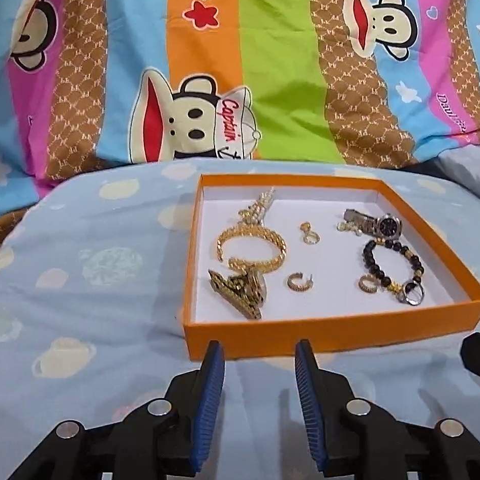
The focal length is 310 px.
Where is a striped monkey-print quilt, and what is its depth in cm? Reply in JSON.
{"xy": [233, 64], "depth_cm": 45.3}
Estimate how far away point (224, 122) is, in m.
0.473
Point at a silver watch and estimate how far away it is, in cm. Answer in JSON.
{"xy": [376, 224], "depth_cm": 28.7}
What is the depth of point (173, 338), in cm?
18.6
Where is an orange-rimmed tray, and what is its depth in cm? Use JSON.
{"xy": [335, 331], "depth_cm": 16.9}
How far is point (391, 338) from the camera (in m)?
0.182
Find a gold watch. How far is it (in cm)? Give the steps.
Position in the image: (241, 290)
Edge pixels: (222, 296), (266, 290)
Apparent size = √((266 - 222)² + (296 - 290)²) = 44 px
Physical size ≈ 3.0 cm
Distance = focal length × physical size / apparent size = 310 × 3.0 / 44 = 21.1 cm
